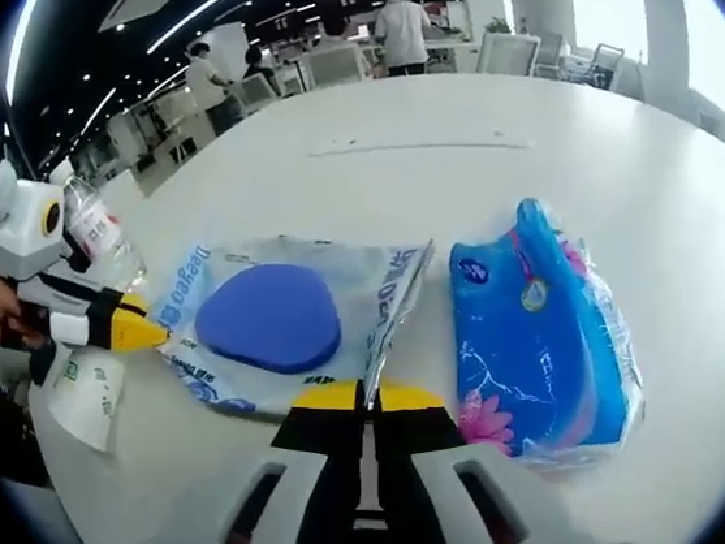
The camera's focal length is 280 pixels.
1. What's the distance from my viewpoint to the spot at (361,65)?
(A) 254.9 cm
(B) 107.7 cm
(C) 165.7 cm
C
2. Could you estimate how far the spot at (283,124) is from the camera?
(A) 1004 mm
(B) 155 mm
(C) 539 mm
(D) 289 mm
C
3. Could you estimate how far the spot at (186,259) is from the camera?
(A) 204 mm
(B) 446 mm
A
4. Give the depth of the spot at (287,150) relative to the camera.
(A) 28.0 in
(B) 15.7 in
B
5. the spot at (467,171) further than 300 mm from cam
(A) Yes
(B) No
B
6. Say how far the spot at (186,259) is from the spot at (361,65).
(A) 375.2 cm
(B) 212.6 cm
B
